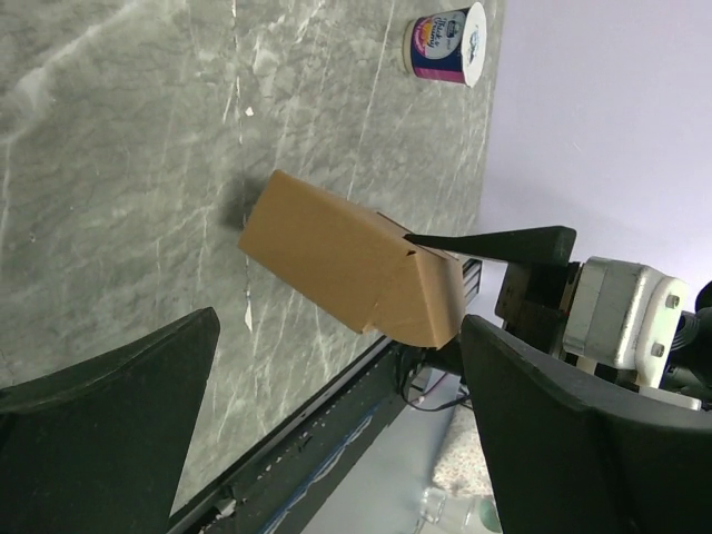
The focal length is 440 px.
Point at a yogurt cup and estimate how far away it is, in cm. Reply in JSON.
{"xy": [443, 43], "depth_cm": 39.8}
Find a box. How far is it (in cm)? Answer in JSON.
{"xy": [335, 249], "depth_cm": 22.9}
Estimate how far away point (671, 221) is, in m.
0.688
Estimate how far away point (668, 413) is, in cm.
6.8
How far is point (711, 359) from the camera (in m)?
0.216
